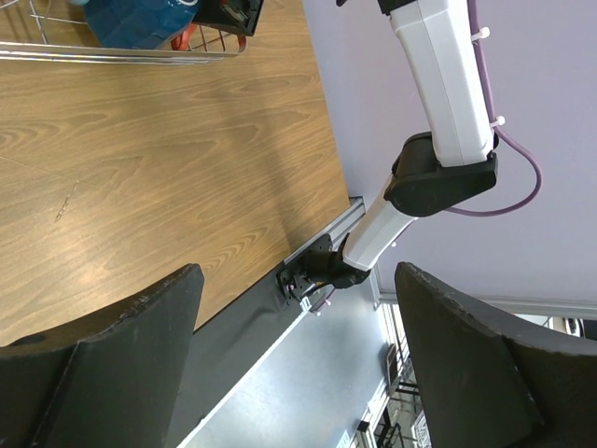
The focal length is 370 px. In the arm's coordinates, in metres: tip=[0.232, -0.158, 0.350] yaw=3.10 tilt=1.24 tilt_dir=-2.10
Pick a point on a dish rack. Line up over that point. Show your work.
Dish rack: at (40, 30)
Where the gripper would land: (14, 270)
Gap right in the picture ≈ 0.004 m
Gap up in the picture ≈ 0.252 m
Picture right, in the arm's axes = (cos(yaw), sin(yaw)) = (cos(3.10), sin(3.10)) = (-0.999, 0.042)
Picture up, in the arm's axes = (-sin(yaw), cos(yaw)) = (-0.042, -0.999)
Move = gap right × picture right + gap up × picture up = 0.004 × (-0.999, 0.042) + 0.252 × (-0.042, -0.999) = (-0.015, -0.252) m
New position = tip + move = (0.232, -0.158) + (-0.015, -0.252) = (0.217, -0.410) m
Distance to move = √((-0.015)² + (-0.252)²) = 0.252 m
Lined up to begin with (within 0.02 m)? 0.252 ≥ 0.02, so no
